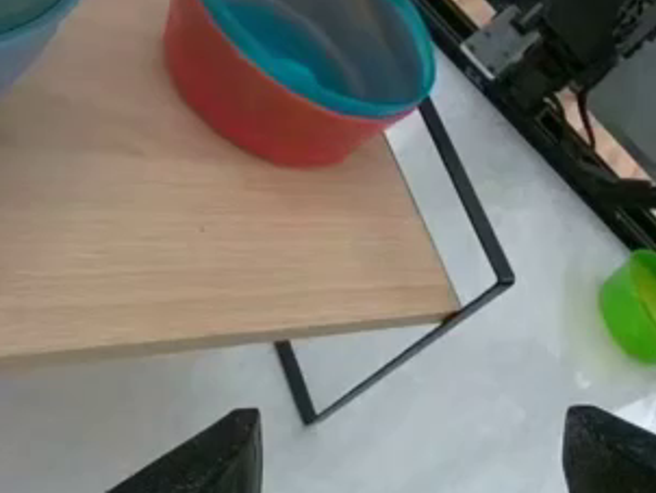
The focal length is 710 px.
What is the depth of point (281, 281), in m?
0.28
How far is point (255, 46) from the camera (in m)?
0.26
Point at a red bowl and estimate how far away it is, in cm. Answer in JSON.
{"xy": [268, 127], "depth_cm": 27.9}
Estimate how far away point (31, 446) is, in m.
0.34
